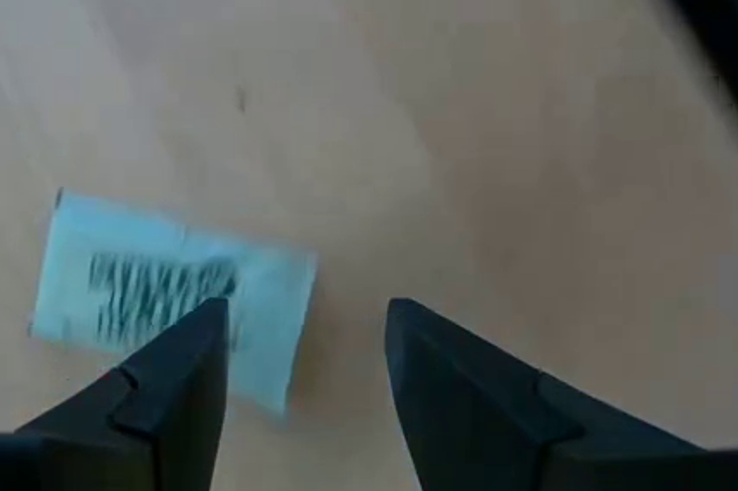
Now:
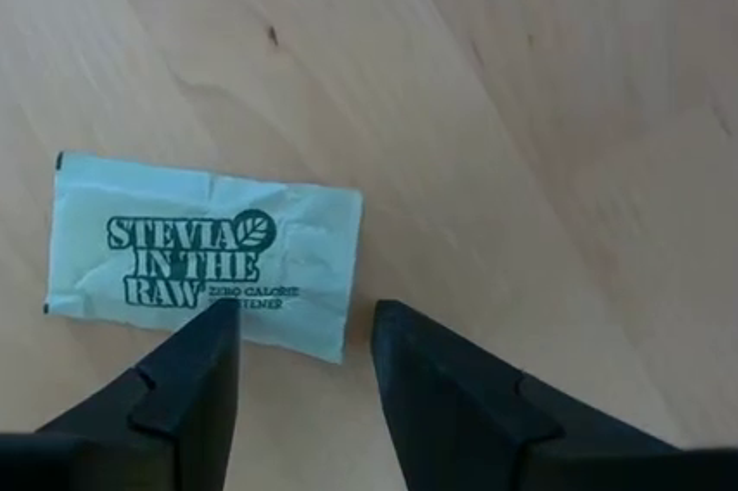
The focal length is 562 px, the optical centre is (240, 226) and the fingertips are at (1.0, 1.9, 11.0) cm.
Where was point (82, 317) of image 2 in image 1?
[59, 340]
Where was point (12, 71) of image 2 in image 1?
[24, 116]
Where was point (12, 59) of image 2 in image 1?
[25, 106]
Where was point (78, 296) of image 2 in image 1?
[59, 320]
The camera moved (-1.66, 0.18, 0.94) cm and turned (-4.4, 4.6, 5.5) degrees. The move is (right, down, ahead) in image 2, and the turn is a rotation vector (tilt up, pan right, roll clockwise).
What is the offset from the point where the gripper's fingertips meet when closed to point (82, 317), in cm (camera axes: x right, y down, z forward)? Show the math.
Same point in image 1: (59, 340)
Lens distortion: small
Without the rotation = (59, 340) rotated by (4.4, -4.6, -5.5) degrees = (21, 317)
Shift in x = 21 - 82 = -61 px
Pixels from centre = 21 - 240 = -219 px
Depth = (focal length · move right - pixels from centre · move ahead) / shift = (562 · (-1.66) - (-219) · 0.94) / (-61) = (-932.92 - (-205.86)) / (-61) = -727.06 / (-61) = 11.9 cm
Right of the camera = (x - centre x) · depth / focal length = (82 - 240) · 11.9 / 562 = -3.3 cm
Down from the camera = (y - centre y) · depth / focal length = (317 - 226) · 11.9 / 562 = 1.9 cm
Offset = (right, down, depth) - fingertips = (-3.3, 1.9, 11.9) - (1.0, 1.9, 11.0) = (-4.3, 0.0, 0.9) cm
Would the fingertips close on that exact spot? maybe
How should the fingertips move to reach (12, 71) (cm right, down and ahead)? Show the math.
Same point in image 1: (24, 116)
Lens distortion: small
Without the rotation = (24, 116) rotated by (4.4, -4.6, -5.5) degrees = (-46, 90)
Shift in x = -46 - 12 = -58 px
Pixels from centre = -46 - 240 = -286 px
Depth = (focal length · move right - pixels from centre · move ahead) / shift = (562 · (-1.66) - (-286) · 0.94) / (-58) = (-932.92 - (-268.84)) / (-58) = -664.08 / (-58) = 11.4 cm
Right of the camera = (x - centre x) · depth / focal length = (12 - 240) · 11.4 / 562 = -4.6 cm
Down from the camera = (y - centre y) · depth / focal length = (71 - 226) · 11.4 / 562 = -3.1 cm
Offset = (right, down, depth) - fingertips = (-4.6, -3.1, 11.4) - (1.0, 1.9, 11.0) = (-5.6, -5.0, 0.4) cm
Would the fingertips close on that exact spot? no
